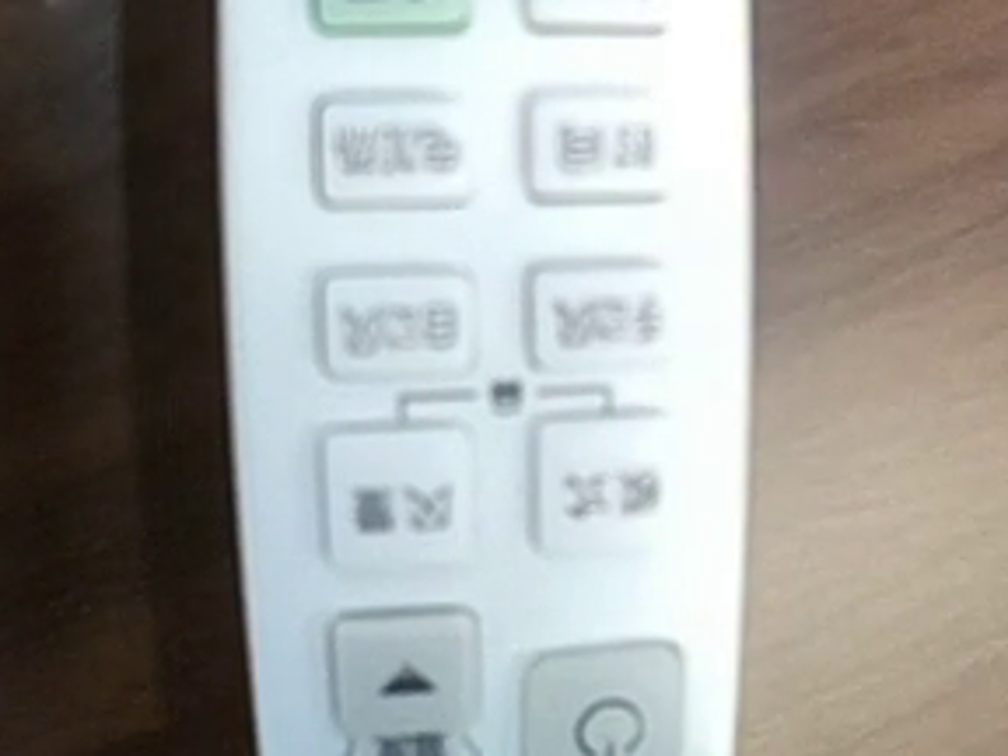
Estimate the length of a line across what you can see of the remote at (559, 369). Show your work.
True size: about 3.4 cm
Endpoints: (232, 369), (747, 369)
Size in pixels = 747 - 232 = 515 px
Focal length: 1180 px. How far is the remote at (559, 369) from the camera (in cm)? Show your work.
Depth = focal length * true size / size in pixels = 1180 * 3.4 / 515 = 7.8 cm
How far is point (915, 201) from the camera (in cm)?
12.7
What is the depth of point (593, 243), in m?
0.075
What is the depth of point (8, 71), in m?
0.101
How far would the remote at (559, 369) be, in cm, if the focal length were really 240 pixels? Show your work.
Depth = focal length * true size / size in pixels = 240 * 3.4 / 515 = 1.6 cm
